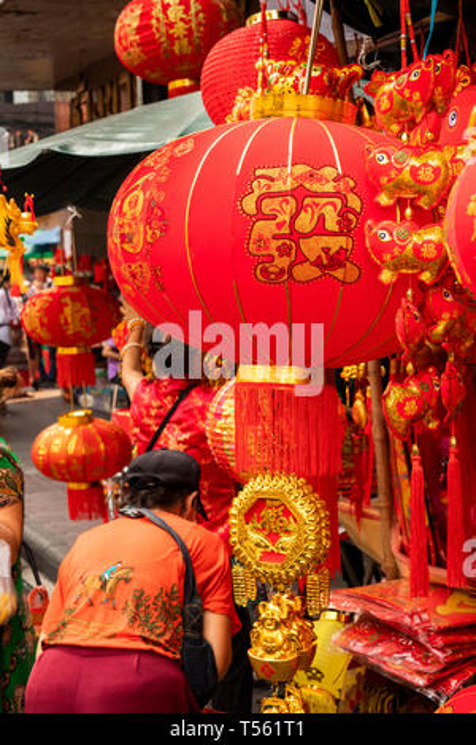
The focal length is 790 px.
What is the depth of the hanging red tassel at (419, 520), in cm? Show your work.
Edge pixels: (417, 446), (417, 597)
Actual size ≈ 35.1 cm
Size in pixels = 597 - 446 = 151 px
Distance = focal length · actual size / size in pixels = 790 · 35.1 / 151 = 183.6 cm
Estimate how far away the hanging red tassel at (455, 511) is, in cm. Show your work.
Edge pixels: (455, 436), (455, 588)
Actual size ≈ 34.4 cm
Size in pixels = 588 - 436 = 152 px
Distance = focal length · actual size / size in pixels = 790 · 34.4 / 152 = 178.8 cm
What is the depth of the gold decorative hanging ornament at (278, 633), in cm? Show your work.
Edge pixels: (278, 592), (278, 684)
Actual size ≈ 23.6 cm
Size in pixels = 684 - 592 = 92 px
Distance = focal length · actual size / size in pixels = 790 · 23.6 / 92 = 202.7 cm
